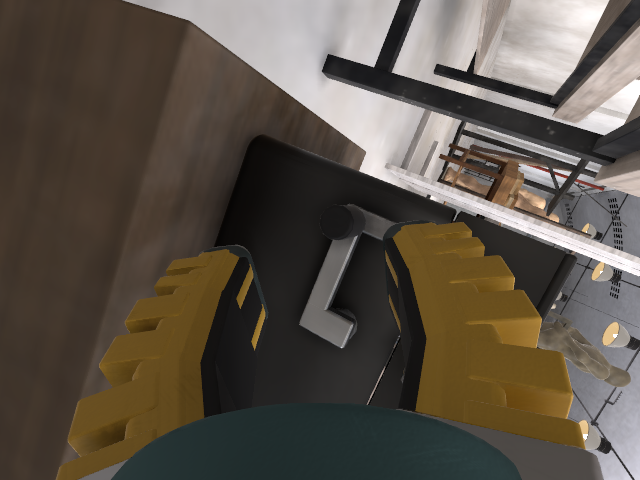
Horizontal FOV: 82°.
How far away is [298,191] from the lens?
0.21 m

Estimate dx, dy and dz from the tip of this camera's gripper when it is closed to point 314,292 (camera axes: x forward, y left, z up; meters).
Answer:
(0.075, 0.003, -0.011)

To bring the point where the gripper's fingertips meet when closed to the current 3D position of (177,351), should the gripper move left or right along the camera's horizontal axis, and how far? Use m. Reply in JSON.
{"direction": "left", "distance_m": 0.032}

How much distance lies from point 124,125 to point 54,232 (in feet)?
0.23

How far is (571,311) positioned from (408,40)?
58.069 feet

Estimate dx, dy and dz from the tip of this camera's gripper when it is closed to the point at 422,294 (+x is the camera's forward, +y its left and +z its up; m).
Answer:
(-0.032, -0.023, 0.004)

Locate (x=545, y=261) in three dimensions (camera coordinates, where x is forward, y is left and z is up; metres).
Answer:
(0.166, -0.103, -0.010)

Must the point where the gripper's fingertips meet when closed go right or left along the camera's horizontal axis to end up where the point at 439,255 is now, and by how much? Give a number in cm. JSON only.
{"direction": "right", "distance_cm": 3.1}

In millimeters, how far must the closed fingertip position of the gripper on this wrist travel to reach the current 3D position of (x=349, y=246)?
70

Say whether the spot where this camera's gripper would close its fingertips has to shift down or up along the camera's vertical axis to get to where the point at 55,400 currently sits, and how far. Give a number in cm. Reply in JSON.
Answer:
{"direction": "down", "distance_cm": 6.6}

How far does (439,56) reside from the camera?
226.7 centimetres

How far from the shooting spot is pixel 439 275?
0.290 feet

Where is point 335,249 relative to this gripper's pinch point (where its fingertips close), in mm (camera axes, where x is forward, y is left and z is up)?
(70, -7, 12)

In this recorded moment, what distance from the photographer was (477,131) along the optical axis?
11.14 m

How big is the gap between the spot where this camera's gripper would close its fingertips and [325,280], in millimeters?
73

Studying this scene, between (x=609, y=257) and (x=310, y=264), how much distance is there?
105.85 inches

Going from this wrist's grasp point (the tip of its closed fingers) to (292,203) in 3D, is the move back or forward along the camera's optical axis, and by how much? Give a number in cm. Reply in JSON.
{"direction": "forward", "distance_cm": 9.1}

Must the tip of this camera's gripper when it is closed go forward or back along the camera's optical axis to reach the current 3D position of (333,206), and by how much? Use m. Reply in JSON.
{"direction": "forward", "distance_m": 0.042}

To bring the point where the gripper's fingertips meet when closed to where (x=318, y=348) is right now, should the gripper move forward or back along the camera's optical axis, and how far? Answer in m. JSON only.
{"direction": "forward", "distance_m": 0.090}

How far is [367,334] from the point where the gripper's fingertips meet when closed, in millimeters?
90
